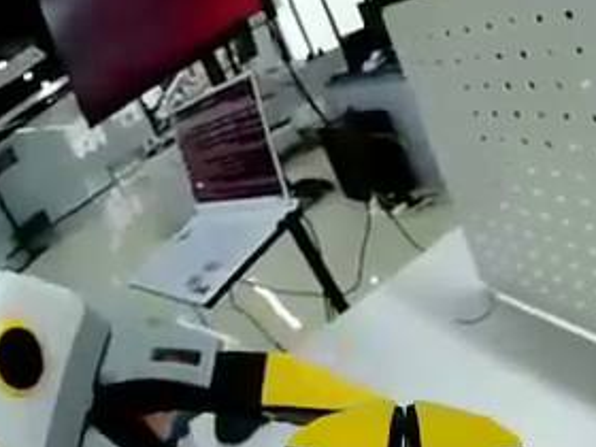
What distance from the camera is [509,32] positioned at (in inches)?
11.21

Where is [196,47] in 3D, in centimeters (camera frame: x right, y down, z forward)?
(-16.6, -26.3, 64.7)

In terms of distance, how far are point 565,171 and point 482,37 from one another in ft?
0.42

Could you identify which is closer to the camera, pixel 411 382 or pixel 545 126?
pixel 545 126

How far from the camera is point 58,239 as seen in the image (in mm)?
5778

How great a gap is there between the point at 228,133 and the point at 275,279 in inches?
75.50

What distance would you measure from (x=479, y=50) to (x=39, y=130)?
6.33m

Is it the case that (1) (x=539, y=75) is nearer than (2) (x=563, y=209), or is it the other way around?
(1) (x=539, y=75)

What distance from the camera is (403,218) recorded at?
254.5 centimetres

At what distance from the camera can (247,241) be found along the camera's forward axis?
0.78 m

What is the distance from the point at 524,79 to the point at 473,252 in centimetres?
26.7

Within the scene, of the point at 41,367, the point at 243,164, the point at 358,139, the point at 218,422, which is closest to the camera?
the point at 41,367

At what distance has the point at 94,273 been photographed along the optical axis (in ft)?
14.13

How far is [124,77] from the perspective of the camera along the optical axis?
0.78 metres

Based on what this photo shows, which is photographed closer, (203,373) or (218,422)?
(203,373)

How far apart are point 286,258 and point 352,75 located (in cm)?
124.5

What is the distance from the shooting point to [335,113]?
120.57 inches

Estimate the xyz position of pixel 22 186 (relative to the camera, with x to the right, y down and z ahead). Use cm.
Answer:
(-383.9, -41.9, 532.6)

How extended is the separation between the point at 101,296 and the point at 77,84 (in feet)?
10.65

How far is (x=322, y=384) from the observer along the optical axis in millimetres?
146

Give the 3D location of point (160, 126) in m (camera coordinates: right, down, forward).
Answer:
(-1.686, -1.113, 5.163)

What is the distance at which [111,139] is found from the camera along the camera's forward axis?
5637mm

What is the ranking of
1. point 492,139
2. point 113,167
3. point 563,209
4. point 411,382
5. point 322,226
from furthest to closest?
point 113,167 → point 322,226 → point 411,382 → point 492,139 → point 563,209
